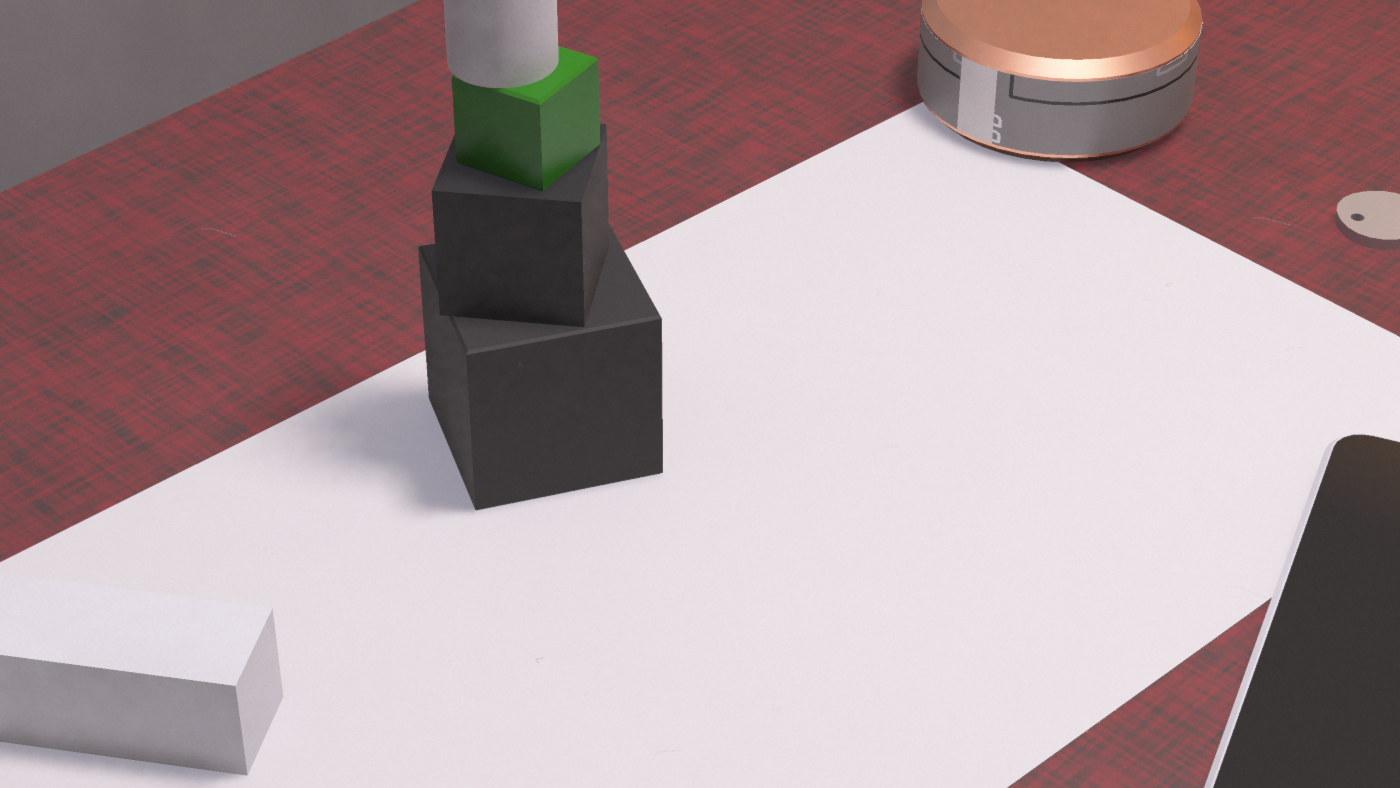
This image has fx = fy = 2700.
The z-distance from the camera to the cube at (530,123) is 62.5 cm.
In the depth comparison of the surface at (517,138) and the can at (1059,73), the closer one is the surface at (517,138).
Along the camera's viewing axis, the surface at (1093,26) is 80.3 cm out.
Of the pair the surface at (628,339) and the surface at (444,143), the one farther out is the surface at (444,143).
The real-world distance between the surface at (585,279) and the cube at (530,123) is approximately 4.4 cm.
